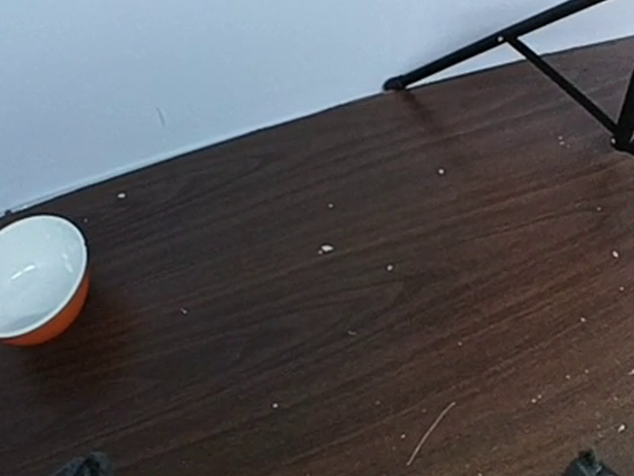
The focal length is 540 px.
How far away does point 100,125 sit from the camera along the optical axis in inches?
19.88

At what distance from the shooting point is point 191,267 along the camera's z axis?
449mm

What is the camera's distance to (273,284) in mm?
432

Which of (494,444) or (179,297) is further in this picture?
(179,297)

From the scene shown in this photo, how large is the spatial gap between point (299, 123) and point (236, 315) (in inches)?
9.23

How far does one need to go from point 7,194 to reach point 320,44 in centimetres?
36.9

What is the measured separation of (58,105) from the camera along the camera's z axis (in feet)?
1.54

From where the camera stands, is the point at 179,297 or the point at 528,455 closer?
the point at 528,455

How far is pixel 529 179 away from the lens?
0.48m

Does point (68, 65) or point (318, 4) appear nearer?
point (68, 65)

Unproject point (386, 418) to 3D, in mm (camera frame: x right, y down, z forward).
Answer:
(47, 123, 353)

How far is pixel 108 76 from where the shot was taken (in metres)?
0.47

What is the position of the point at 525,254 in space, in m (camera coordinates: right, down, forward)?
(0.174, 0.014, 0.431)

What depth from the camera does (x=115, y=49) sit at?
17.93 inches

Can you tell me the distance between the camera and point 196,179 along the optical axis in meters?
0.52

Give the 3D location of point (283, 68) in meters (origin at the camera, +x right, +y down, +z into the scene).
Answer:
(-0.035, -0.173, 0.536)

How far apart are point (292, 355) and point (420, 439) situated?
0.362 ft

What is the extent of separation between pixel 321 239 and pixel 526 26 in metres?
0.27

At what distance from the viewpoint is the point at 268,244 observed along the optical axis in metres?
0.46

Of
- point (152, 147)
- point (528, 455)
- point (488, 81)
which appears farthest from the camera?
point (488, 81)

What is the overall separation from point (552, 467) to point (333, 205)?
283 mm

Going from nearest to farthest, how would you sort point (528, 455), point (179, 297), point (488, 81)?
point (528, 455) < point (179, 297) < point (488, 81)

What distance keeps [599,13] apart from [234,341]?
614 millimetres
